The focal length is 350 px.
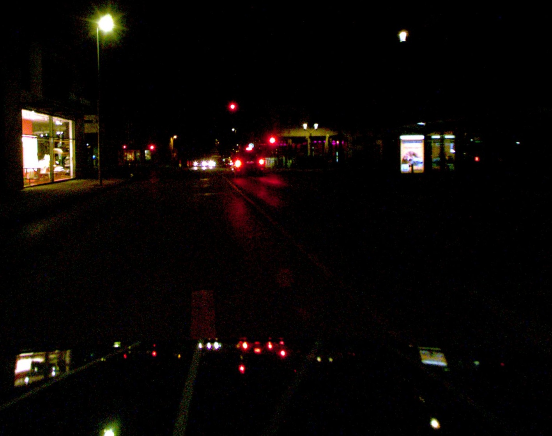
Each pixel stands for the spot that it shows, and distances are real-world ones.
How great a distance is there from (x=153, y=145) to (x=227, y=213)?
41764mm

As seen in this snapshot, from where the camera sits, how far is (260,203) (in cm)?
1188

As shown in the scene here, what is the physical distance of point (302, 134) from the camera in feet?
127

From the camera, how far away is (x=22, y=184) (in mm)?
13454

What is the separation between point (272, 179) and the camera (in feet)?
72.0

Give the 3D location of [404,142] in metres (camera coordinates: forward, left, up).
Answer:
(19.06, -6.17, 3.84)

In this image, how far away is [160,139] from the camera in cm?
5061

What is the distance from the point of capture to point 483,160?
52.7 feet

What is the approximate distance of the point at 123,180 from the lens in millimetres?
20302

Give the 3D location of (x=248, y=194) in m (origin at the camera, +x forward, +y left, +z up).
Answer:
(14.48, 1.21, 0.96)

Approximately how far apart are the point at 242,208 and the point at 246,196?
2.87 meters

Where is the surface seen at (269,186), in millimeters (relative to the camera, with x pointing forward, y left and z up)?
(17543, 451, 1545)

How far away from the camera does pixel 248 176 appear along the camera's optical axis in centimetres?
2489

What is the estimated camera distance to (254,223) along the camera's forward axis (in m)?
8.52
